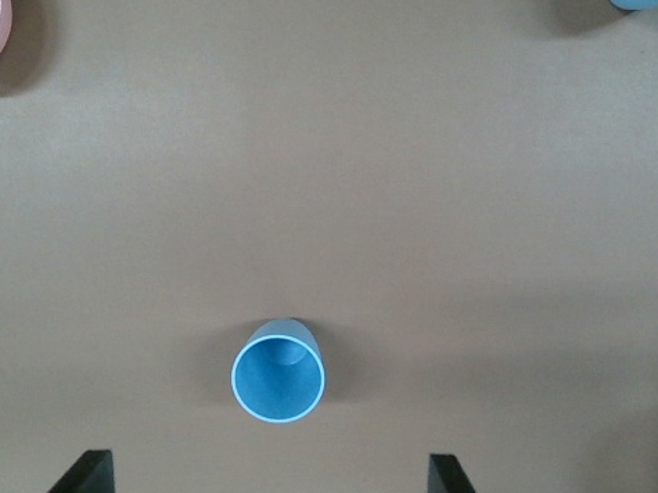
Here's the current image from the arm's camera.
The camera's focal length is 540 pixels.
> How far are the spot at pixel (136, 121) and the spot at pixel (259, 274) from each other?
A. 5.6 centimeters
B. 8.4 centimeters
C. 18.9 centimeters
D. 12.6 centimeters
C
> How far back from the lens is the spot at pixel (259, 274)?
A. 53.4 centimeters
B. 88.1 centimeters
A
> What distance separates the spot at pixel (93, 489) from the camera?
A. 8.0 centimeters
B. 13.1 centimeters
B
